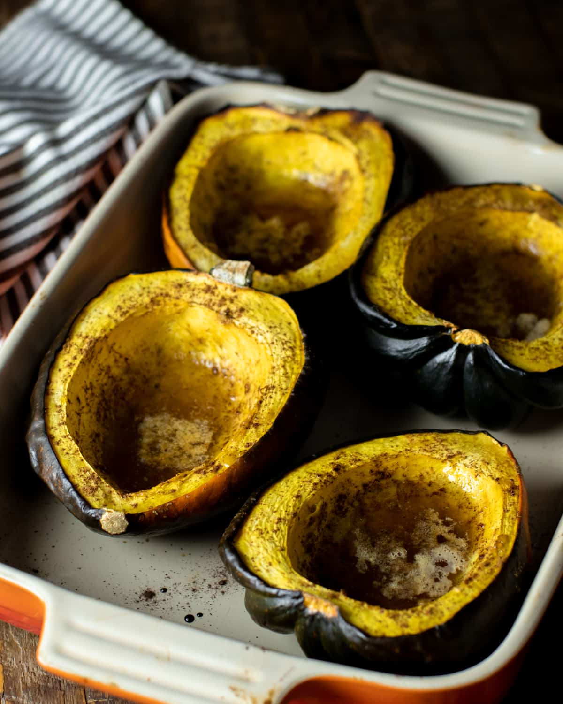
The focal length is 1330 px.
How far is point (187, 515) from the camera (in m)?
0.545
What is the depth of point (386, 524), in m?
0.565
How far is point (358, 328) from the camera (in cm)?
62.6
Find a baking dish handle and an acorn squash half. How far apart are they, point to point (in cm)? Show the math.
Baking dish handle: at (445, 106), depth ~ 72.7 cm
Acorn squash half: at (388, 551), depth ~ 55.6 cm
Offset in the image plane ~ 22.2 cm
Depth offset = 72.7 - 55.6 = 17.1 cm
Total distance = sqrt(offset in the image plane**2 + depth offset**2) = sqrt(22.2**2 + 17.1**2) = 28.0 cm
